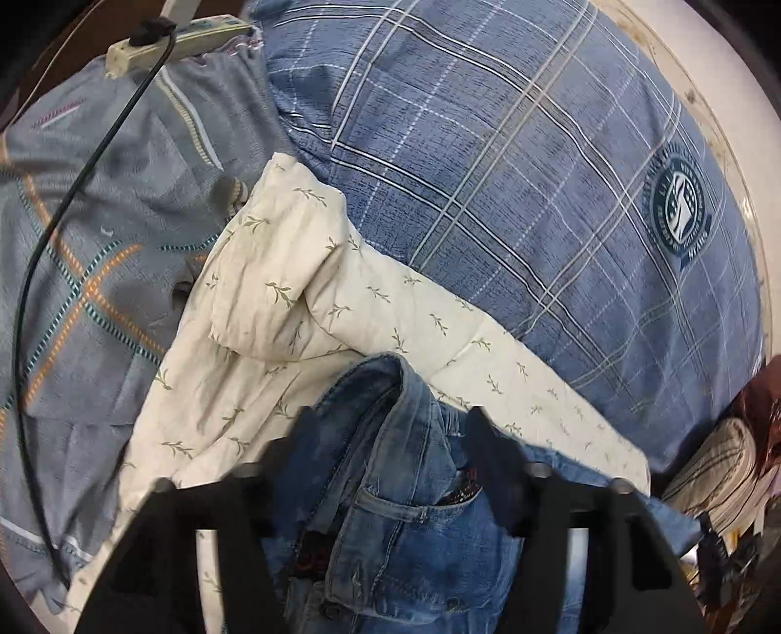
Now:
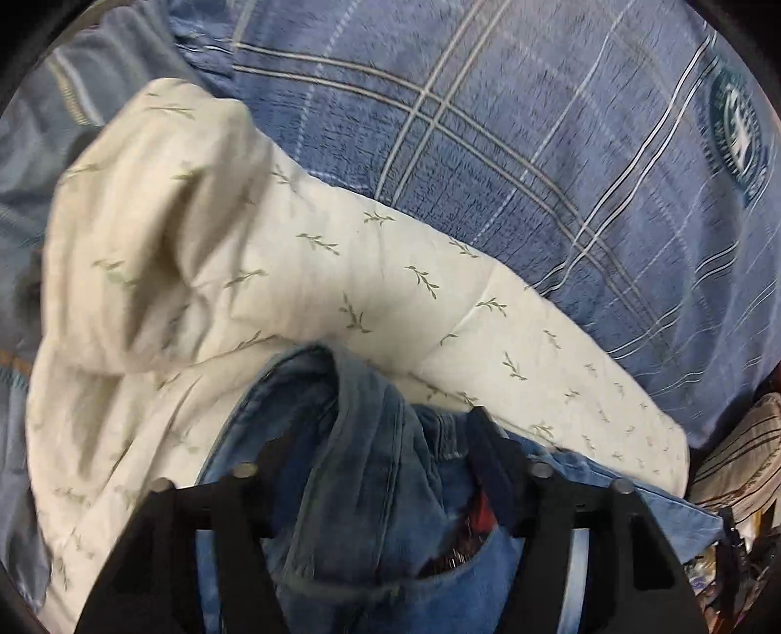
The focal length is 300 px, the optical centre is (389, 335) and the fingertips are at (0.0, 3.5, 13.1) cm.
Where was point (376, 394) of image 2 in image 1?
[419, 386]
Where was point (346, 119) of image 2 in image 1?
[399, 211]
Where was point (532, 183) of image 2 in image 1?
[512, 262]
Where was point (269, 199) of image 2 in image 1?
[347, 260]
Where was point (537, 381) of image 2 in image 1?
[510, 396]
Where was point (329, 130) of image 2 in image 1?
[385, 215]
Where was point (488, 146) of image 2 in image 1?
[486, 238]
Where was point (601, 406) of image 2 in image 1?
[562, 422]
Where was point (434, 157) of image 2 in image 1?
[452, 243]
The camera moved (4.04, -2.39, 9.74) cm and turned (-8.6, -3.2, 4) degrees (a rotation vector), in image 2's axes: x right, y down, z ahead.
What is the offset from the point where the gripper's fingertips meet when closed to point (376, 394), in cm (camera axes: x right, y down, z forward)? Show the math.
Same point in image 1: (419, 386)
Lens distortion: small
Without the rotation = (419, 386) rotated by (8.6, 3.2, -4) degrees = (437, 338)
Shift in x = 437 - 376 = 61 px
Pixels from centre = 437 - 389 = 48 px
Depth = (focal length * move right - pixels from centre * move ahead) / shift = (300 * 4.04 - 48 * 9.74) / 61 = (1212 - 467.52) / 61 = 744.48 / 61 = 12.2 cm
Right of the camera = (x - centre x) * depth / focal length = (376 - 389) * 12.2 / 300 = -0.5 cm
Down from the camera = (y - centre y) * depth / focal length = (394 - 335) * 12.2 / 300 = 2.4 cm
Offset = (right, down, depth) - fingertips = (-0.5, 2.4, 12.2) - (0.0, 3.5, 13.1) = (-0.5, -1.1, -0.9) cm
Between the fingers? maybe
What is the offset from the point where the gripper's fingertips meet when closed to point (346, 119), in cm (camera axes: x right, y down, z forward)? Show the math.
Same point in image 1: (399, 211)
Lens distortion: too large to triangulate
Depth ~ 15.1 cm
Right of the camera ~ -2.7 cm
Down from the camera ~ -13.5 cm
Offset = (right, down, depth) - fingertips = (-2.7, -13.5, 15.1) - (0.0, 3.5, 13.1) = (-2.7, -17.0, 2.0) cm
Between the fingers? no
